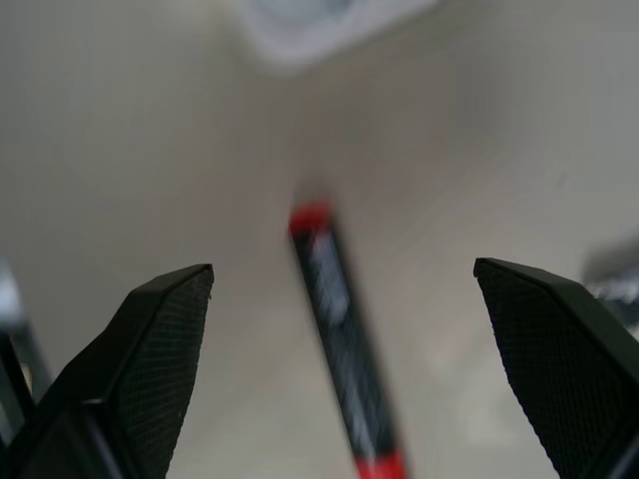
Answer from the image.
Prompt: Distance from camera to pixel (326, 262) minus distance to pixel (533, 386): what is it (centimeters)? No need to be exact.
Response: Taking pixel (533, 386) as the reference, pixel (326, 262) is farther away by 10 cm.

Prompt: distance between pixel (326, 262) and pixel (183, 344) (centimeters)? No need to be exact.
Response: Between pixel (326, 262) and pixel (183, 344), the distance is 10 cm.

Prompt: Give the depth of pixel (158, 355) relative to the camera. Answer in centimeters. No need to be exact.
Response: Measured from the camera, pixel (158, 355) is 7 cm away.

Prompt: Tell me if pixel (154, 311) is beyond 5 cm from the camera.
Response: Yes.

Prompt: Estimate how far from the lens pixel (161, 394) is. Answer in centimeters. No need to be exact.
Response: By my estimate, pixel (161, 394) is 7 cm from the camera.

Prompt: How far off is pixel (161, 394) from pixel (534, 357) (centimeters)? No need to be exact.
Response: The real-world distance between pixel (534, 357) and pixel (161, 394) is approximately 7 cm.

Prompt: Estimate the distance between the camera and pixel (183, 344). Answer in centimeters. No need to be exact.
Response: Pixel (183, 344) is at a depth of 8 cm.

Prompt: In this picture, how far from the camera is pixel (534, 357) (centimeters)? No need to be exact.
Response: Pixel (534, 357) is at a depth of 7 cm.

